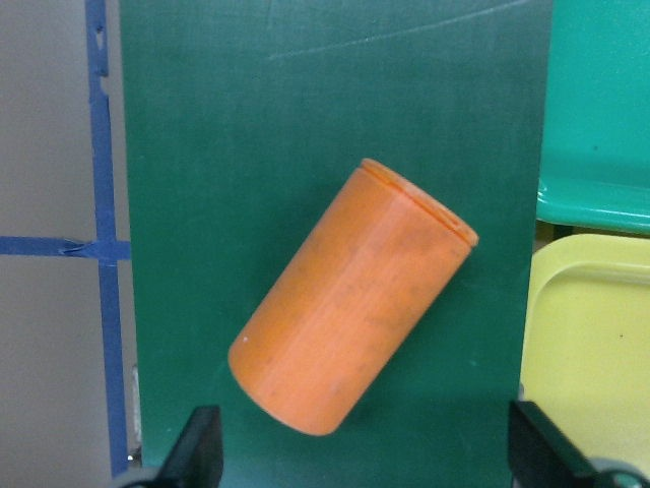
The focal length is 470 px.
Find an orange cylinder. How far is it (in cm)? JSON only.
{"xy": [384, 249], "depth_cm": 13.5}
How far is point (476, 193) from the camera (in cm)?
17.1
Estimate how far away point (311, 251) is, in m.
0.15
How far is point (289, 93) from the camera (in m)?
0.17
